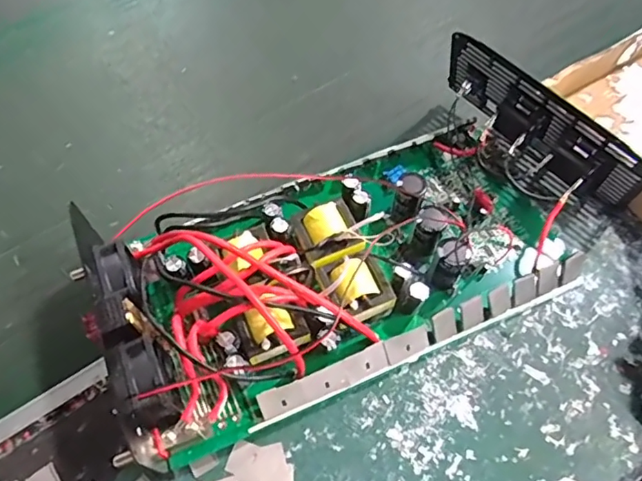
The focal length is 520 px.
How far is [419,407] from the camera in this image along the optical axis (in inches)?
14.48

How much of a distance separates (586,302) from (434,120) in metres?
0.211

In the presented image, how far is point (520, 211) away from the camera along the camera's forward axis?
1.440ft

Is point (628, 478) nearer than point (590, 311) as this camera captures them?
Yes

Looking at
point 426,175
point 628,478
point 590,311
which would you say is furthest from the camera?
point 426,175

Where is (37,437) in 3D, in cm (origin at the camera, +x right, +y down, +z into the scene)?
(-20.0, 13.9, 36.9)

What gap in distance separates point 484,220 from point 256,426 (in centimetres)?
24.2

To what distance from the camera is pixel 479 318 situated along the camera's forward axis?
1.258 feet

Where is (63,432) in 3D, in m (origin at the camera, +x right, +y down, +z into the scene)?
(-0.181, 0.135, 0.367)

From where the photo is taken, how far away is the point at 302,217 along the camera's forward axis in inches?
15.92

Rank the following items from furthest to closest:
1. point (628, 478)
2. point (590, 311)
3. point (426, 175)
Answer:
1. point (426, 175)
2. point (590, 311)
3. point (628, 478)

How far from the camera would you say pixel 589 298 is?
402 millimetres

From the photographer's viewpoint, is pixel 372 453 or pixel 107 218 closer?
pixel 372 453

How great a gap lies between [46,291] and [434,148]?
35.2 centimetres

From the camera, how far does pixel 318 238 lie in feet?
1.286

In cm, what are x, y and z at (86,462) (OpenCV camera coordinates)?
(-16.1, 15.2, 35.7)

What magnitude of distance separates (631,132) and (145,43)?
0.504 meters

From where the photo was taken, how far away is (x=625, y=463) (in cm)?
34.5

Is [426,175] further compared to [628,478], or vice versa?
[426,175]

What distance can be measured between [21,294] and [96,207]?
0.095 m

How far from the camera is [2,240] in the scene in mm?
456

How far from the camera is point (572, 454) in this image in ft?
1.144

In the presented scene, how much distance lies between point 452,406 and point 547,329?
3.79 inches
